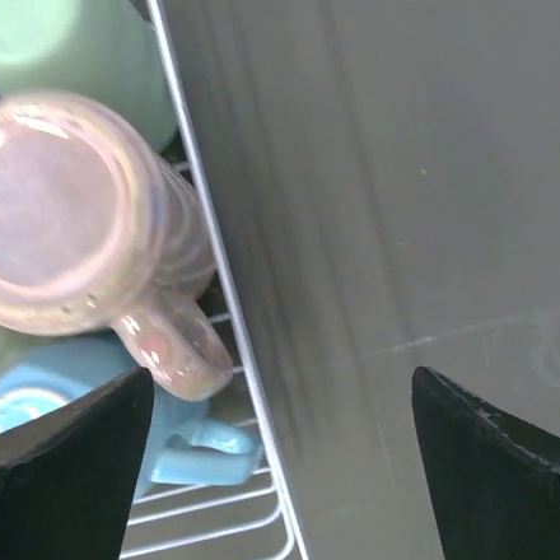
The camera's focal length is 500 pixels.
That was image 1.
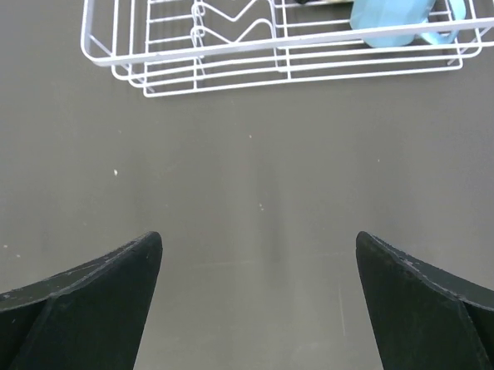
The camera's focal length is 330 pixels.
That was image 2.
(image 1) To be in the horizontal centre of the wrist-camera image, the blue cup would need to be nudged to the right.
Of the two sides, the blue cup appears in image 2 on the right.
